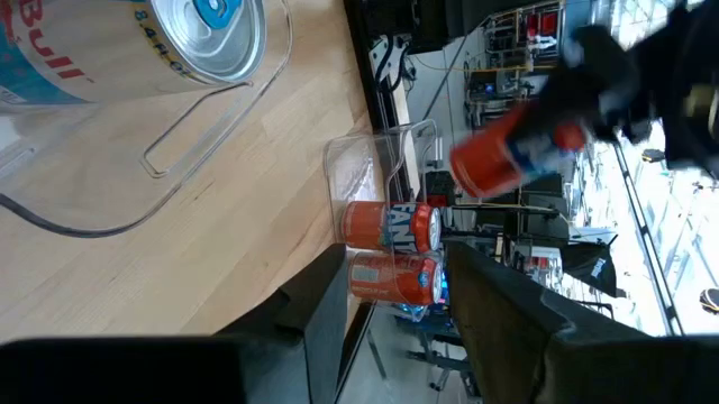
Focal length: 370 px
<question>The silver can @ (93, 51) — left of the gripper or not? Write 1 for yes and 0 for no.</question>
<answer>1</answer>
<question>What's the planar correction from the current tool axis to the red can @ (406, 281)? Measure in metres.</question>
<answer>Go 0.052 metres right and 0.204 metres down.</answer>
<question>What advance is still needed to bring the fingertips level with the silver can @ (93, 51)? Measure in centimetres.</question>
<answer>3.7 centimetres.</answer>
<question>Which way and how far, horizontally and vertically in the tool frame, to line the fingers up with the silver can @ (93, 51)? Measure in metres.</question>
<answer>Move 0.100 metres left and 0.061 metres up.</answer>
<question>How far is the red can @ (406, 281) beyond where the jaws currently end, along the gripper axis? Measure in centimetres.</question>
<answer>About 31.0 centimetres.</answer>
